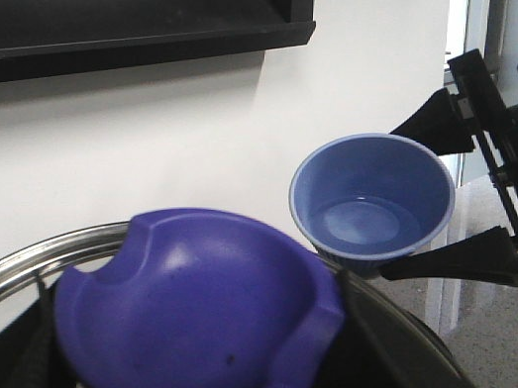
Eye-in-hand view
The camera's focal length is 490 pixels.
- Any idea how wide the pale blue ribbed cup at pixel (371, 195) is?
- Roughly 8.7 centimetres.
